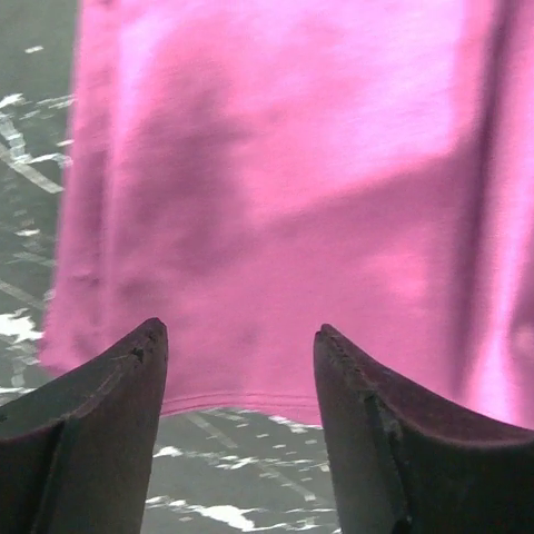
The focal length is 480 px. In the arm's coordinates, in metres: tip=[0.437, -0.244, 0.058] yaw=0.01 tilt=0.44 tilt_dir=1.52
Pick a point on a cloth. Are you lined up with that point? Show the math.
Cloth: pixel (344, 167)
Going straight down, the gripper lands at: (236, 276)
Gap right in the picture ≈ 0.037 m
Gap up in the picture ≈ 0.042 m
Picture right, in the arm's axes = (cos(yaw), sin(yaw)) = (cos(0.01), sin(0.01)) = (1.000, 0.010)
Picture up, in the arm's axes = (-sin(yaw), cos(yaw)) = (-0.010, 1.000)
Move = gap right * picture right + gap up * picture up = 0.037 * (1.000, 0.010) + 0.042 * (-0.010, 1.000) = (0.037, 0.042) m
Goal = tip + move = (0.437, -0.244) + (0.037, 0.042) = (0.474, -0.202) m
Distance to move = sqrt(0.037^2 + 0.042^2) = 0.056 m
Lined up (within 0.02 m)? 0.056 >= 0.02, so no
